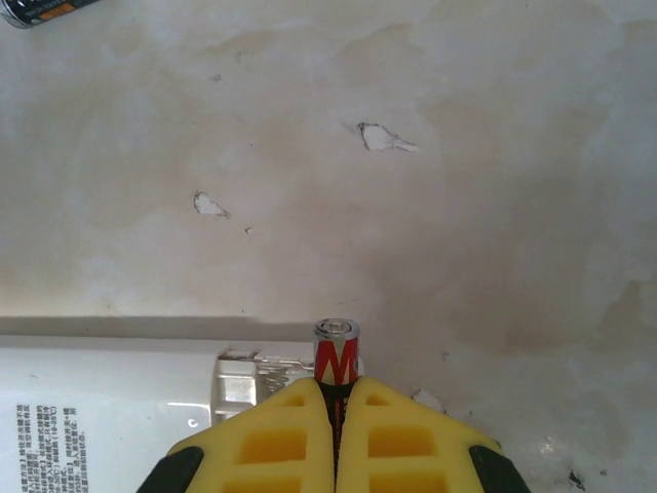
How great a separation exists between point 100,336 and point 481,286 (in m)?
0.113

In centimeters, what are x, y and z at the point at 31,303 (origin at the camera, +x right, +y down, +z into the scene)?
(-9.5, 1.7, 12.7)

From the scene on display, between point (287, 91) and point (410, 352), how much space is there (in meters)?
0.079

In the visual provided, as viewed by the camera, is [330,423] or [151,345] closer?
[330,423]

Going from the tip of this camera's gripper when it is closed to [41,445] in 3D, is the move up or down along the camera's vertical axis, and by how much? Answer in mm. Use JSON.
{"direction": "down", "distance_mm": 17}

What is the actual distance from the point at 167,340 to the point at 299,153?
6.7 centimetres

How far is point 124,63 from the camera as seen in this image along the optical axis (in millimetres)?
120

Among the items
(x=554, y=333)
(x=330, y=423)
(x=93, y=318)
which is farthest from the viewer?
(x=93, y=318)

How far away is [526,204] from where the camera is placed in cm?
10.3

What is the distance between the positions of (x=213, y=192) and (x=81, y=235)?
45mm

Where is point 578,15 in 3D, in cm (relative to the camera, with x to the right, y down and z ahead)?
(6.3, -5.9, 10.0)

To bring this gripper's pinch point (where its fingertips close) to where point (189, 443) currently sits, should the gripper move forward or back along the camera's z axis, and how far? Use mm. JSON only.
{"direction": "back", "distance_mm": 28}

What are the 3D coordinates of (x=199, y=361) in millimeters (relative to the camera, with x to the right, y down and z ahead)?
(-34, 29, 107)

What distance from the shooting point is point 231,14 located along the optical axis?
114mm

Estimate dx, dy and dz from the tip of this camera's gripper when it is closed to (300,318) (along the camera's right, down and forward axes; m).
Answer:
(-0.009, -0.016, 0.020)

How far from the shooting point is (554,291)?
10.3 centimetres

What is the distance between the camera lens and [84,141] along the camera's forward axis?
0.402ft

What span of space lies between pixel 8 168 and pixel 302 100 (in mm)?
97

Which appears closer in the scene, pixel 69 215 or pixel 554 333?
pixel 554 333

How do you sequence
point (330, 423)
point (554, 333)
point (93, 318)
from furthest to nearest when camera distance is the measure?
point (93, 318), point (554, 333), point (330, 423)

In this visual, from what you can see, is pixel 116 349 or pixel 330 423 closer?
pixel 330 423

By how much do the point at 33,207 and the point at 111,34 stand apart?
59 millimetres

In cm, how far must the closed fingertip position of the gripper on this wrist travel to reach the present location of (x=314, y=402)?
1.5

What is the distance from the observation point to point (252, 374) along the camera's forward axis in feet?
0.341

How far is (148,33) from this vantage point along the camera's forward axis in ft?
0.388

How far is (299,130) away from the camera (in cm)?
11.2

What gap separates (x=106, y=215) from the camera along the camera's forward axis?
0.400 feet
